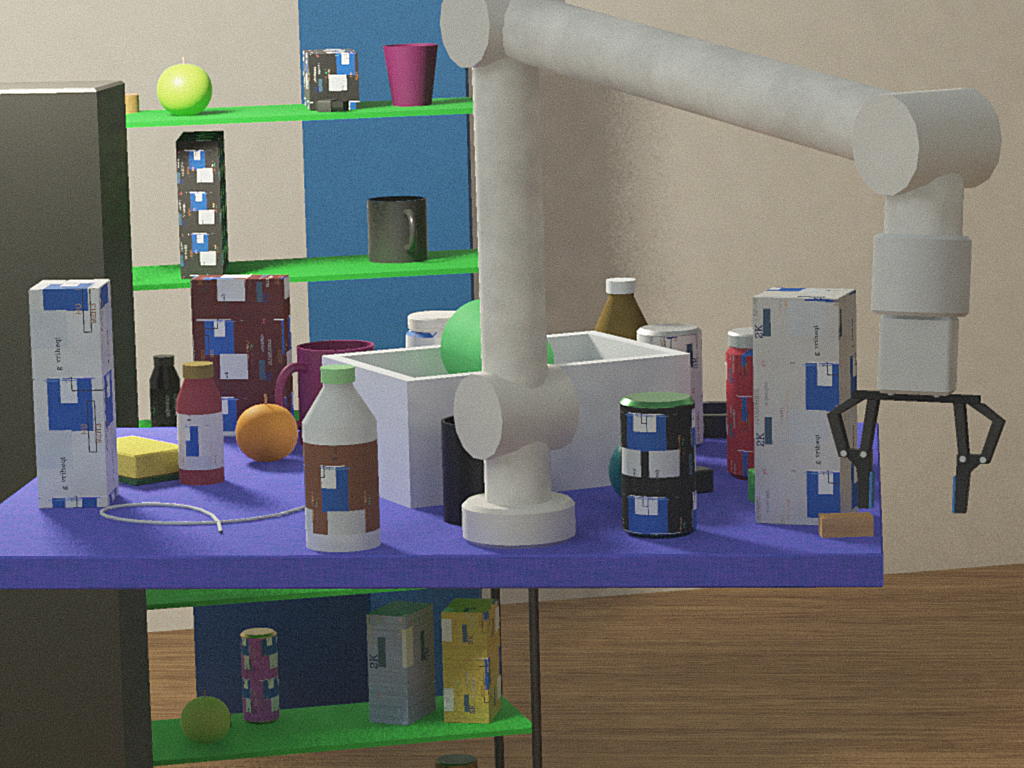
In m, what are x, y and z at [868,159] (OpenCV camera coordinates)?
(0.267, -0.168, 2.514)

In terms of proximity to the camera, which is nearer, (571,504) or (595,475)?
(571,504)

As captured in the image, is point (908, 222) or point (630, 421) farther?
point (630, 421)

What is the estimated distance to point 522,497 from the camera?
2939 millimetres

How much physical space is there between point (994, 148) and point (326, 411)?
695mm

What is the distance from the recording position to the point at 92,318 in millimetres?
3143

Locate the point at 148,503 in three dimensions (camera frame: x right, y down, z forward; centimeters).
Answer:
(-34.3, 11.3, 316.9)

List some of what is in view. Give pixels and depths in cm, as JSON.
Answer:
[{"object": "box", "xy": [243, 338], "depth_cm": 354.0}]

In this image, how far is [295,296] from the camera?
258.64 inches

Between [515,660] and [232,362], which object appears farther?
[515,660]

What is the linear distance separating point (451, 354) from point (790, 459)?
420 millimetres

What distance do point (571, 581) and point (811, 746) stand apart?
9.125ft

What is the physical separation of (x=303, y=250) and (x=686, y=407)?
366.9 centimetres

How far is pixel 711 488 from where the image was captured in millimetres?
3170

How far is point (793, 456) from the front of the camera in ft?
9.824

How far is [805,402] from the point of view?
298.3 centimetres

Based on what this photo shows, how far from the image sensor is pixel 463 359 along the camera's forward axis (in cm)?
324.9

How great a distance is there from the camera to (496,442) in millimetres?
2913
